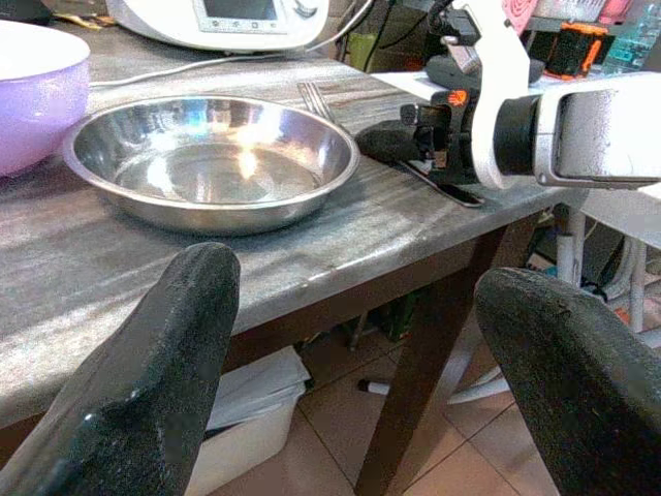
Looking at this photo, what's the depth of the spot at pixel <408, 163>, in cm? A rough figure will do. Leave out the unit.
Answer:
30
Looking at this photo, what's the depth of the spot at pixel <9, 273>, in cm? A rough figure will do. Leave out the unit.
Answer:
18
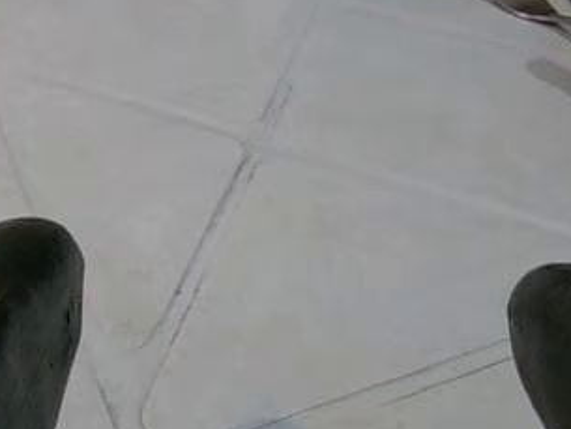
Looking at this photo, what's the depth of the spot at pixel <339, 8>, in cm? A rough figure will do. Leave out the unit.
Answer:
31
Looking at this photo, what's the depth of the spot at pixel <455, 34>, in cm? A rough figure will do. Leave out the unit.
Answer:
30
